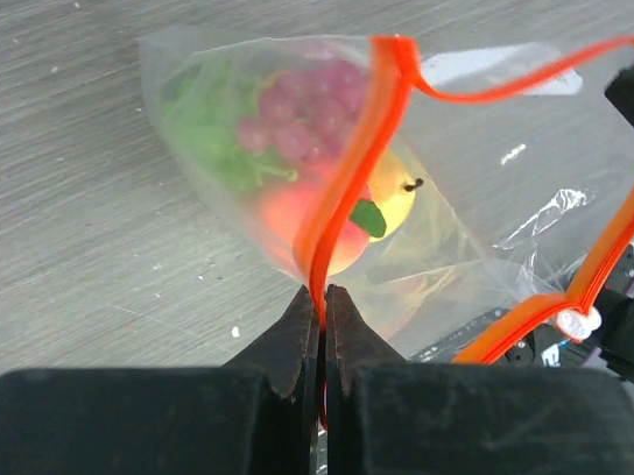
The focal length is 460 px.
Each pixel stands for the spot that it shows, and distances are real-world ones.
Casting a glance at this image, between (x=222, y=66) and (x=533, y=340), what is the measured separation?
42.9cm

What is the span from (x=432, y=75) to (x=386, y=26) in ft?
0.195

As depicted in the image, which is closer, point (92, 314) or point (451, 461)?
point (451, 461)

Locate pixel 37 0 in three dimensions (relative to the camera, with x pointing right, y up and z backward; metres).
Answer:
(-0.171, 0.146, -0.282)

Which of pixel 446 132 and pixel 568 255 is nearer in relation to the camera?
pixel 446 132

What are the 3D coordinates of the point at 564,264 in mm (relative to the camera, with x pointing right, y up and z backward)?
(279, -31, -504)

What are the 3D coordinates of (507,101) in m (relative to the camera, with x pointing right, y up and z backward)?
(0.180, 0.128, -0.424)

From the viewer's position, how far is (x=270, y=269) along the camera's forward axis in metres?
0.381

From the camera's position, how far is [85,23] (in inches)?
11.55

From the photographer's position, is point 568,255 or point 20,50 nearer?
point 20,50

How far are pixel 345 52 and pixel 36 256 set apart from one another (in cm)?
26.8

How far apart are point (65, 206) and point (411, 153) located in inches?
10.86

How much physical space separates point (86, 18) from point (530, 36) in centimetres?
36.8

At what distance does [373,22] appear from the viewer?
0.359 metres

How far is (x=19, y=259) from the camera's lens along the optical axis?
31.3cm

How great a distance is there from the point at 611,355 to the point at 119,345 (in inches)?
17.52

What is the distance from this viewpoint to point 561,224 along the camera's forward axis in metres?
0.489

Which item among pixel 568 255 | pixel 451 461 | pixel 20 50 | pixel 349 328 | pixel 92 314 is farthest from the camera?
pixel 568 255

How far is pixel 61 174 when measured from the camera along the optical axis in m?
0.309

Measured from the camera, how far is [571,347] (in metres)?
0.543

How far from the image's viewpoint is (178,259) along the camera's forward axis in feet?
1.154

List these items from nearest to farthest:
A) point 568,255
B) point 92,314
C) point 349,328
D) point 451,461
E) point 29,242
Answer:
point 451,461
point 349,328
point 29,242
point 92,314
point 568,255

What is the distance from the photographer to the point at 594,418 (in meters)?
0.031
